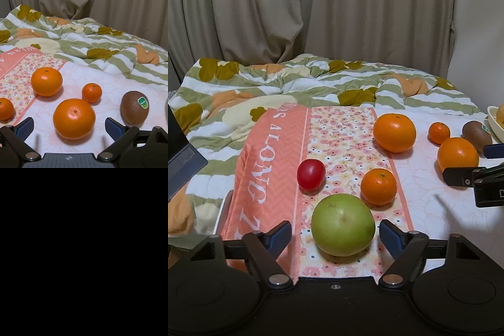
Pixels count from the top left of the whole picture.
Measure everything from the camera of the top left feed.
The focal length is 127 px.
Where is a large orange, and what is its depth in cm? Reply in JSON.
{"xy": [74, 118], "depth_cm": 15.4}
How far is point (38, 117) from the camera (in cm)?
20.1
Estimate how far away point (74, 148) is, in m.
0.166
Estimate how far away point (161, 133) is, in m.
0.070
